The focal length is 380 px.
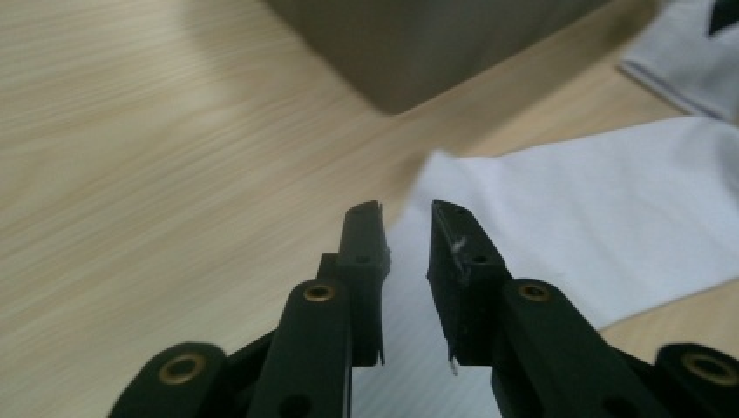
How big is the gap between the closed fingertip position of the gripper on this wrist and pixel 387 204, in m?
0.048

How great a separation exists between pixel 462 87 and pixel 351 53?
67mm

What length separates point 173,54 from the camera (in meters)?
0.179

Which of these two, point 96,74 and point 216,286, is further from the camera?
point 96,74

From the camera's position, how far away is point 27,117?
150 millimetres

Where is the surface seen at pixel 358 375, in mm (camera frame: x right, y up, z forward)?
(-4, -55, 125)

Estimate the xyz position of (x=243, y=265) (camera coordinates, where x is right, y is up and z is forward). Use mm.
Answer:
(-46, -20, 137)

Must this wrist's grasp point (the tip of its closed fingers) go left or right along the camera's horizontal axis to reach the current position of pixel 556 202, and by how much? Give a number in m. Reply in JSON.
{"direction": "right", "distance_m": 0.078}

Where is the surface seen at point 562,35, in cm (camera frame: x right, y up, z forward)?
(12.7, 11.5, 24.7)

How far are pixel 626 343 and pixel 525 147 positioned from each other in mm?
98

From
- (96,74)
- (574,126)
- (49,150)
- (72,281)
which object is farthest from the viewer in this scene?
(574,126)

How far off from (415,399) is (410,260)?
49 mm

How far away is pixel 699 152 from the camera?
0.215 m

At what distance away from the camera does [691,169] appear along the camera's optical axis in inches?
8.11

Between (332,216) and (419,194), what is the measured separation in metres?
0.040

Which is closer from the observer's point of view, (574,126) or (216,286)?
(216,286)

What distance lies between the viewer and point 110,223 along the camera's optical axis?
135 millimetres

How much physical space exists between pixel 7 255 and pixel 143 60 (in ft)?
0.326

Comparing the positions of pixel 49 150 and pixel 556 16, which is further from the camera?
pixel 556 16

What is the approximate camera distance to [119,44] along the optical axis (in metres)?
0.177

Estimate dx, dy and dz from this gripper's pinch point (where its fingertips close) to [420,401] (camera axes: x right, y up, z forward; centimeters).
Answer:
(0.7, -5.6, 1.2)

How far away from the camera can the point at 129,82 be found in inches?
6.58

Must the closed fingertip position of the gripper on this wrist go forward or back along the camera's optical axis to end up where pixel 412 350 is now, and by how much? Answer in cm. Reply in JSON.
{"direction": "forward", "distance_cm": 1.9}

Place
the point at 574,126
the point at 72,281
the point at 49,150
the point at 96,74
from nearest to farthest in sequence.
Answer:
the point at 72,281, the point at 49,150, the point at 96,74, the point at 574,126

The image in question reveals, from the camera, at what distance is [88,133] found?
0.497ft

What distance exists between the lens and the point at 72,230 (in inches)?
5.19

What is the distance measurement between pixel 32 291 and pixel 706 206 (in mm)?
293
